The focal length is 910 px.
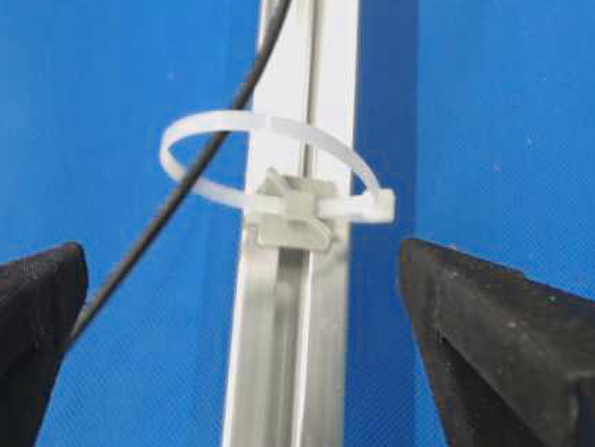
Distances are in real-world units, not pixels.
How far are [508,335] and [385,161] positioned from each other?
0.182 m

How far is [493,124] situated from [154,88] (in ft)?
0.353

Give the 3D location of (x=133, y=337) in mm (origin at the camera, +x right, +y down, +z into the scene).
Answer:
(-46, 32, 254)

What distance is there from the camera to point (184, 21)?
0.986 feet

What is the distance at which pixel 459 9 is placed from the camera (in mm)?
308

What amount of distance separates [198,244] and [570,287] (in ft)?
0.358

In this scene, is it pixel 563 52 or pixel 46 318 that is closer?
pixel 46 318

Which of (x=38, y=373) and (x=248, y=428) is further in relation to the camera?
(x=248, y=428)

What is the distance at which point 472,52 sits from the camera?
11.84 inches

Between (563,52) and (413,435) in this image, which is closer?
(413,435)

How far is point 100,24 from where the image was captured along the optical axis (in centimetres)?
29.8

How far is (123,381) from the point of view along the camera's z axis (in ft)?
0.816

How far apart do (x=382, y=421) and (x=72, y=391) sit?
0.085 m

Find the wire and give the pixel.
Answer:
(275, 28)

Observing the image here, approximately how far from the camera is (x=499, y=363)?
0.347ft

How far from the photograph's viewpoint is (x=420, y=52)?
0.982ft

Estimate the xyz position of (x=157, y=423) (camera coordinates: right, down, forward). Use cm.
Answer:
(-3.8, 5.4, 24.5)

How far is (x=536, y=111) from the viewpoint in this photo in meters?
0.293
